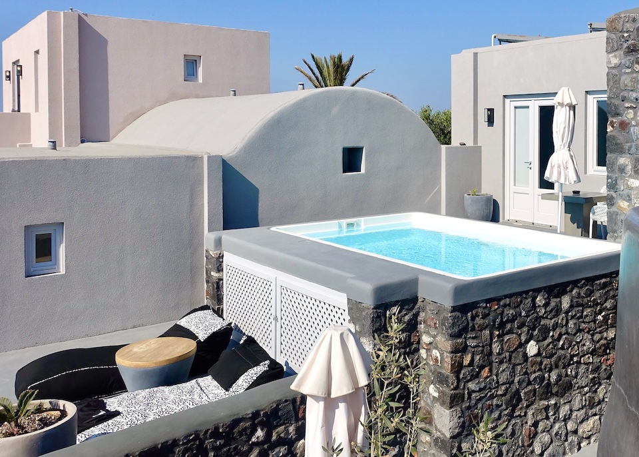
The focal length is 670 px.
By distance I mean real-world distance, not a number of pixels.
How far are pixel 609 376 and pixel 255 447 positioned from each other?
4.17 m

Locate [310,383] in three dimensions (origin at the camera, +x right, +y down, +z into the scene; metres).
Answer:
(-0.07, 1.18, 5.08)

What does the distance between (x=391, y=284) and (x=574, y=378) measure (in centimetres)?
251

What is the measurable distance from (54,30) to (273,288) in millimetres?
9971

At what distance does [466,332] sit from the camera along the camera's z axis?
6312 mm

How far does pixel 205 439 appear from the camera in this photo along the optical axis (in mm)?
5582

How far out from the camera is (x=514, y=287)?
21.7ft

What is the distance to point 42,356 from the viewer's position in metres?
8.45

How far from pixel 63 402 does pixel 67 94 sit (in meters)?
10.9

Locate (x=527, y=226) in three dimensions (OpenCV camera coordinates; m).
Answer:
(4.85, -0.05, 15.52)

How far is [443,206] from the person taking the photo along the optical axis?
15.0 metres

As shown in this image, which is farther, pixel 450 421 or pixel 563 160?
pixel 563 160

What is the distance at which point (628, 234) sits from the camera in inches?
77.5

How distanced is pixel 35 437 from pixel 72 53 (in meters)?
11.8

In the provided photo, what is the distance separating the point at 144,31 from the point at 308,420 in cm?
1324

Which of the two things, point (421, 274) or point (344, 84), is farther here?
point (344, 84)

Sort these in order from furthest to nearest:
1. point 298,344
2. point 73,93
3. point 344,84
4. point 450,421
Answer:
point 344,84, point 73,93, point 298,344, point 450,421

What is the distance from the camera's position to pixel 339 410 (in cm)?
515

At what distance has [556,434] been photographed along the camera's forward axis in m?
7.05

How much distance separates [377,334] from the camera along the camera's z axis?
630 cm

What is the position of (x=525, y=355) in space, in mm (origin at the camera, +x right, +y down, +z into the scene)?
(2095, 1289, 6766)

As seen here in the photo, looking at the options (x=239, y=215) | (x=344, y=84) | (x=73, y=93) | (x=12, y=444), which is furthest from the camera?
(x=344, y=84)

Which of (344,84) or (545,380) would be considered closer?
(545,380)
